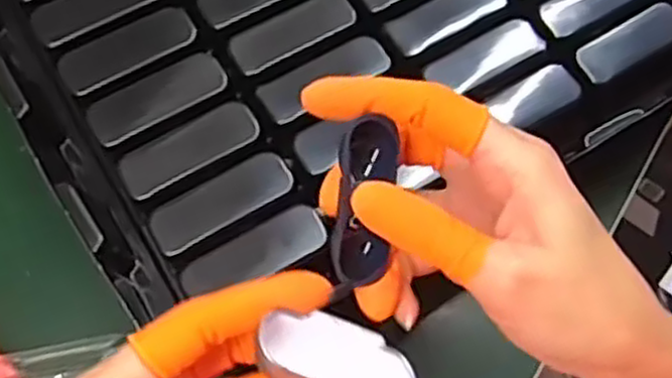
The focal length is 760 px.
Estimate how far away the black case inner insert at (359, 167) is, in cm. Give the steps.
Endpoints: (373, 115), (357, 288)
True size ≈ 5.9 cm
Apparent size = √((373 − 357)² + (288 − 115)²) = 174 px
Distance = focal length × true size ÷ apparent size = 760 × 5.9 ÷ 174 = 25.8 cm
